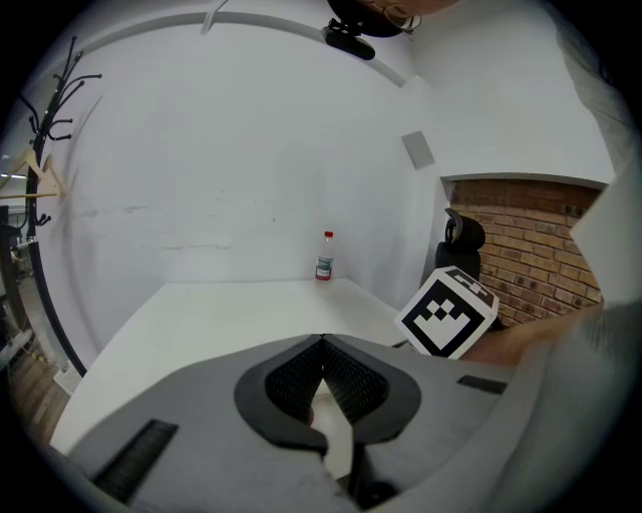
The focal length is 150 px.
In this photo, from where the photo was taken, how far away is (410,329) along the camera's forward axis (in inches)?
4.47

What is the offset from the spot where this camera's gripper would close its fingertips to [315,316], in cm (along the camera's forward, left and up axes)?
(32.0, 2.8, -12.8)

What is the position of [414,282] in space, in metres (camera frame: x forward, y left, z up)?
(0.932, -0.631, -0.184)

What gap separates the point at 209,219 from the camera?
48.5cm

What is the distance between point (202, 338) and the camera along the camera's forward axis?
0.261 metres

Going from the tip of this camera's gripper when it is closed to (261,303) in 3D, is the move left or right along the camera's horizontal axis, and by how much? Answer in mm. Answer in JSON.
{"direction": "left", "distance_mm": 205}

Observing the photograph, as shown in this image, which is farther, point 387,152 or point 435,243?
point 435,243

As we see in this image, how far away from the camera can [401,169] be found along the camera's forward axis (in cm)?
81.3

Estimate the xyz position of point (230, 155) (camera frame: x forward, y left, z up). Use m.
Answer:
(0.464, 0.351, 0.381)

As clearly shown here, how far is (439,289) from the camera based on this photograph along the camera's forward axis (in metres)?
0.105

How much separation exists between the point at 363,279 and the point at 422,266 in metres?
0.418

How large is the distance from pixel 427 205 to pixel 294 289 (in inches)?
36.53

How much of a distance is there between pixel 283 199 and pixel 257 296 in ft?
1.265

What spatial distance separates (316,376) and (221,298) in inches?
18.98

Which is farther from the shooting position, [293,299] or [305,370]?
[293,299]

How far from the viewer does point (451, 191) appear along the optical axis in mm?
813

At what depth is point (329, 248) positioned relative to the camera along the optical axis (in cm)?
59.8

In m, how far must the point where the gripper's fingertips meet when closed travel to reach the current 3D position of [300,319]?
0.330

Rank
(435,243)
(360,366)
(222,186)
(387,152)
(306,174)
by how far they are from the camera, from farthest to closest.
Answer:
(435,243) > (387,152) > (306,174) > (222,186) > (360,366)

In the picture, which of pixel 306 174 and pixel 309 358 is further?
pixel 306 174

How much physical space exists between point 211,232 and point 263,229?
0.204 m

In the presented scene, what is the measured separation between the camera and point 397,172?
0.802 m

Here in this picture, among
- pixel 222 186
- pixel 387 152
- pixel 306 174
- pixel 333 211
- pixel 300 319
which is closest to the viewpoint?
pixel 300 319

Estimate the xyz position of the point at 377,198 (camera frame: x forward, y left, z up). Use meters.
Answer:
(0.775, -0.304, 0.310)

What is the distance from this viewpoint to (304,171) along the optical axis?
0.594 metres

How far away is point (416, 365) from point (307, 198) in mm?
647

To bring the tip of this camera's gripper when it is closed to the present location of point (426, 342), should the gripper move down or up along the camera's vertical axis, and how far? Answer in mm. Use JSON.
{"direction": "down", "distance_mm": 17}
